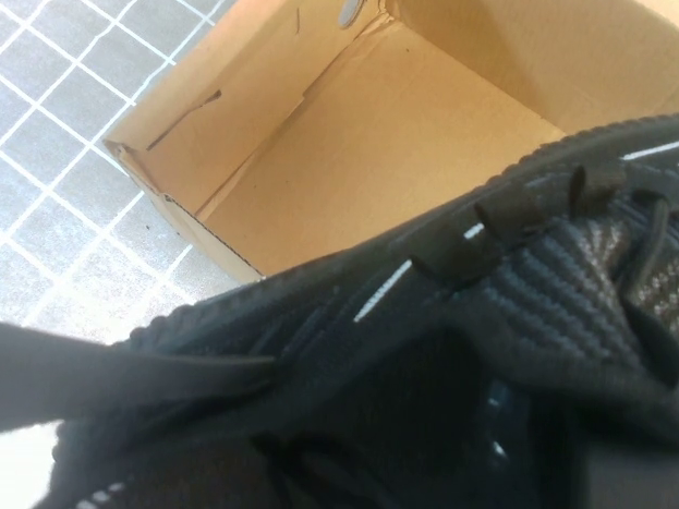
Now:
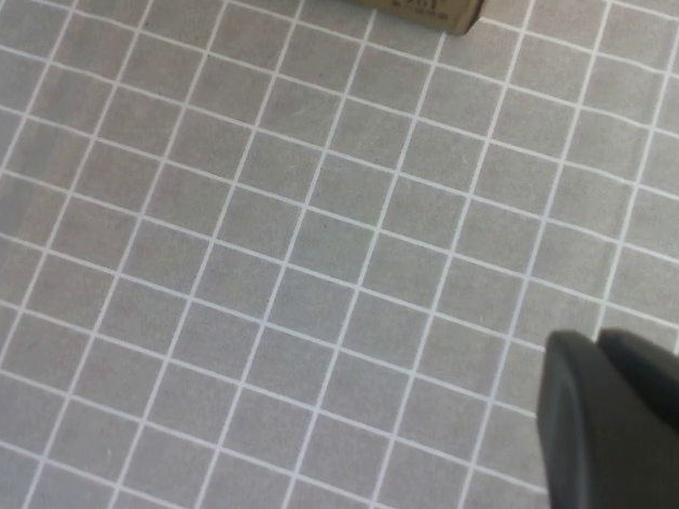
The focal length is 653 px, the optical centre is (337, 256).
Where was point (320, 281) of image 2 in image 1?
out of view
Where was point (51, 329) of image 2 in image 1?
out of view
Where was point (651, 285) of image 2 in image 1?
out of view
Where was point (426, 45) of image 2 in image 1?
out of view
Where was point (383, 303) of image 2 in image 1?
out of view
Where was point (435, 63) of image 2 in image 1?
out of view
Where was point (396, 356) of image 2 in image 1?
out of view
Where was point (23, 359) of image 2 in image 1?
out of view
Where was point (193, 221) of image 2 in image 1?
out of view
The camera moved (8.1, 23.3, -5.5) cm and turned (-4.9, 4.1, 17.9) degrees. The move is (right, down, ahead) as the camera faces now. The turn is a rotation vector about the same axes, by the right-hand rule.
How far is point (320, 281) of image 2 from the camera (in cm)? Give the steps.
In image 1: out of view, so can't triangulate
Depth by eye ≈ 40.9 cm
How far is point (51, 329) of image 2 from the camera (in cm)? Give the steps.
In image 1: out of view, so can't triangulate
Depth by eye ≈ 40.5 cm
